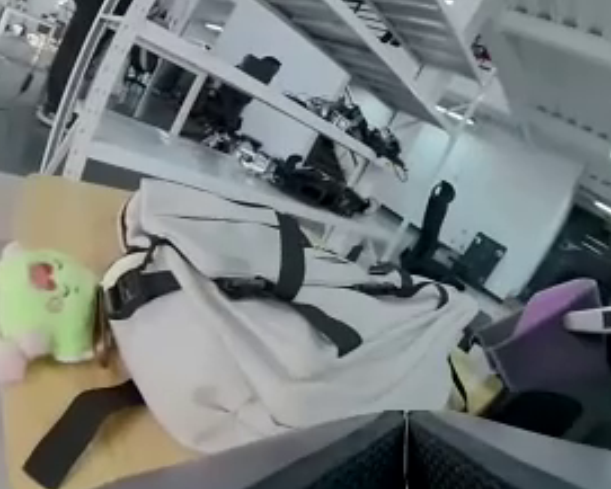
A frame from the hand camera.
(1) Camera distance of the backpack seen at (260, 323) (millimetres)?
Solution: about 239 mm
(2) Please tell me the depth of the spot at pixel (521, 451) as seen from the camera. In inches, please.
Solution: about 2.5 in
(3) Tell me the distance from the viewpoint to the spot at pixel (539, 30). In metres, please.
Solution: about 2.210 m
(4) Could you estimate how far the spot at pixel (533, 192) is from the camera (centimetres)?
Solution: about 387.8 cm
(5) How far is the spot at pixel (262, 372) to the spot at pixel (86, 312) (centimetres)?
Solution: about 16.2 cm
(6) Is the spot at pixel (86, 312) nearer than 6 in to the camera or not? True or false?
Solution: false
